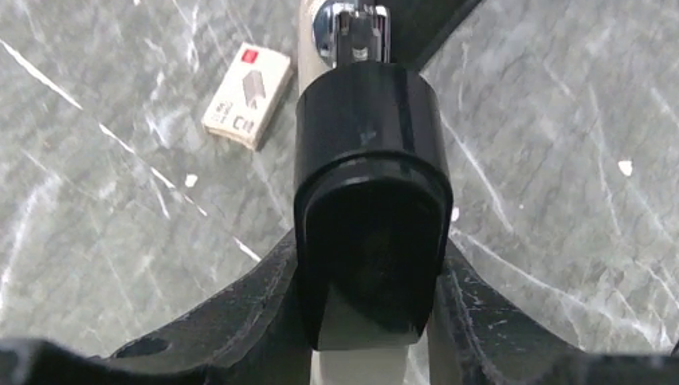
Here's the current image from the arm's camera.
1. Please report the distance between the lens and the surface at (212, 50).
34.6 cm
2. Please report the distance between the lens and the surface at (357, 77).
10.8 cm
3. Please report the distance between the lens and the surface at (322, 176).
9.8 cm
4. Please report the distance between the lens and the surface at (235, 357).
7.4 cm
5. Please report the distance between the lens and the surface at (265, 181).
32.0 cm
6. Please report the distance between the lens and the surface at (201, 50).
34.6 cm
